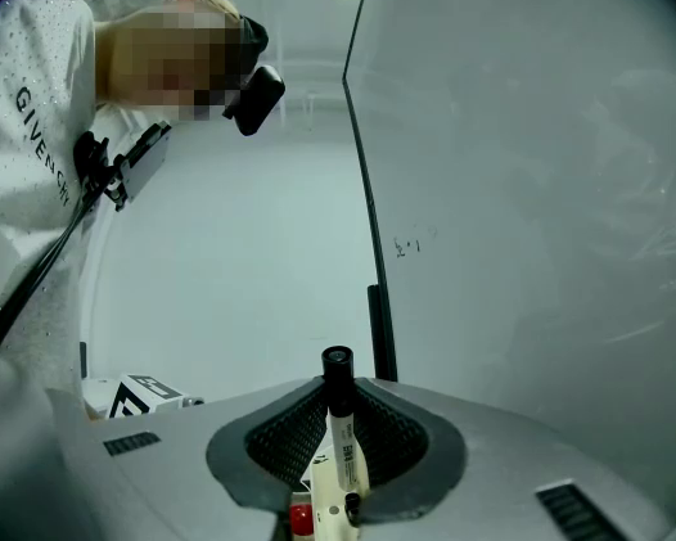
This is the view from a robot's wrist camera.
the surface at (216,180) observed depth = 152.7 centimetres
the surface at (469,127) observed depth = 10.0 centimetres
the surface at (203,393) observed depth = 108.2 centimetres
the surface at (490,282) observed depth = 9.8 centimetres
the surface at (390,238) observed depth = 22.9 centimetres
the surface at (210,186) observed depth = 150.4 centimetres
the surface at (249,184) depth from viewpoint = 155.4 centimetres
